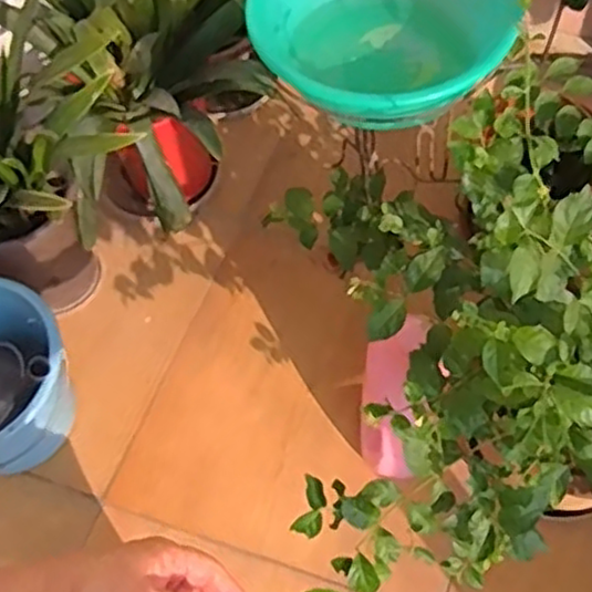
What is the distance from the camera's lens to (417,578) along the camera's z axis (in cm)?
121.3

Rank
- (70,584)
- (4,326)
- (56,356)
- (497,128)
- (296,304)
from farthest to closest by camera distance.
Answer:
(296,304)
(4,326)
(56,356)
(497,128)
(70,584)

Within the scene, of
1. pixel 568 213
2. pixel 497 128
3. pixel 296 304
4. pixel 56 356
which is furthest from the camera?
pixel 296 304

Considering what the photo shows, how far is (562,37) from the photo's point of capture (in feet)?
5.249

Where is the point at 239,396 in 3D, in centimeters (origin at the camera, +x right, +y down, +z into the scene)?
(-9.7, 17.7, 138.2)

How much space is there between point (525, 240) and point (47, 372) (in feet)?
2.347

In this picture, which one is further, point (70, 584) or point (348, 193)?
point (348, 193)

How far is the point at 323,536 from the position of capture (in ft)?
4.114

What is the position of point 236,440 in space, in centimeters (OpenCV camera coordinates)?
(-10.0, 24.9, 135.6)

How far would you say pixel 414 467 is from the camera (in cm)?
84.6

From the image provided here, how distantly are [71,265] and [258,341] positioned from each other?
349 millimetres

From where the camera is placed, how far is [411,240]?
1.026m

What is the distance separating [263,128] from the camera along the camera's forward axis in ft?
5.324

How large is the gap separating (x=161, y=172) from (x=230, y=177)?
0.924 feet

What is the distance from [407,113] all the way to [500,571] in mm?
733

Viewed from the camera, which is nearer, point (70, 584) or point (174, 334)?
point (70, 584)

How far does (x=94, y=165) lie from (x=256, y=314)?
15.88 inches

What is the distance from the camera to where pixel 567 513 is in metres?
1.205

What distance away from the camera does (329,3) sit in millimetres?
1172

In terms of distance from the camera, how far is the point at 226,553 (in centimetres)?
126.5

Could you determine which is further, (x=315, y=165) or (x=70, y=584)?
(x=315, y=165)

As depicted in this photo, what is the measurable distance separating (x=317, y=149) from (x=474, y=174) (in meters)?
0.674

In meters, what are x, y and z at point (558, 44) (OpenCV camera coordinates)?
(0.579, -0.556, 1.630)
